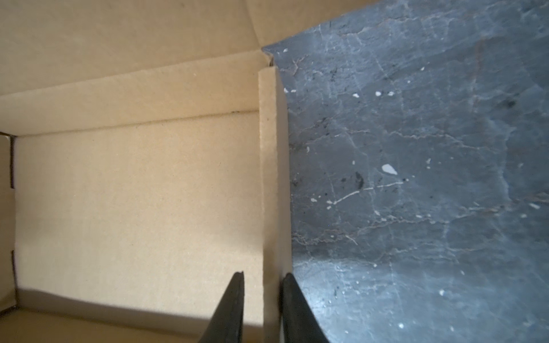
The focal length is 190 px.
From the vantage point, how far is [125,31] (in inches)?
2.69

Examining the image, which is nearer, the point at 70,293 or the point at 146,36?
the point at 146,36

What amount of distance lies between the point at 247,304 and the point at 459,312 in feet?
0.428

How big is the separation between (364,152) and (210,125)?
0.109m

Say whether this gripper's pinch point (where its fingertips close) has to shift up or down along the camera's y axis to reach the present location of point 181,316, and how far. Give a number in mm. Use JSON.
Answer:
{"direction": "down", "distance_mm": 53}

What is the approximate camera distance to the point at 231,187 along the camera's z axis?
14.1 centimetres

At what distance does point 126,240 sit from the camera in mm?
159

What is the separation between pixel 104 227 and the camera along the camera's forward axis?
164 mm

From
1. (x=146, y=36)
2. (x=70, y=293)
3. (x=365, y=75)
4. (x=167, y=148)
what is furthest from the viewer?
(x=70, y=293)

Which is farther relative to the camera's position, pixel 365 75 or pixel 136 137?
pixel 136 137

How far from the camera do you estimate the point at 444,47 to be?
12.0 cm

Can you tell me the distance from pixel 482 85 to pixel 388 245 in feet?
0.347

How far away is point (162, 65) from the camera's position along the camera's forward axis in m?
0.087

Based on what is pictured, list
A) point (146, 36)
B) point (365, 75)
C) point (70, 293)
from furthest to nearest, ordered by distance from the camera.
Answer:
point (70, 293), point (365, 75), point (146, 36)

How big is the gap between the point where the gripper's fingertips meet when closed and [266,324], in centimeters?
1.9

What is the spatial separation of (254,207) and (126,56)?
0.103 meters

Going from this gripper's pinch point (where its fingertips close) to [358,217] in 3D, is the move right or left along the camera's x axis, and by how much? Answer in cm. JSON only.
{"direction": "right", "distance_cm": 6.5}

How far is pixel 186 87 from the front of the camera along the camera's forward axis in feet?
0.338

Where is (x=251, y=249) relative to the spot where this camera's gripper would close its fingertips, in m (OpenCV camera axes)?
(-0.007, 0.002, 0.044)

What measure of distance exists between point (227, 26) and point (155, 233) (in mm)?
147

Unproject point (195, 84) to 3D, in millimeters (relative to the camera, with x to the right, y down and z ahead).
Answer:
(-35, -43, 101)

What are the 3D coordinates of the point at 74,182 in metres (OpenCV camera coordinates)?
(-0.167, 0.009, 0.171)

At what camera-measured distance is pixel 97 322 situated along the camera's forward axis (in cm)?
16.4

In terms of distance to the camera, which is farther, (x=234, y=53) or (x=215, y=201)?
(x=215, y=201)

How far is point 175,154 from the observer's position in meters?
0.150

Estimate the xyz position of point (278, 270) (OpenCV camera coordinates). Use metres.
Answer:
(0.007, 0.038, 0.080)

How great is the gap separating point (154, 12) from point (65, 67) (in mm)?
58
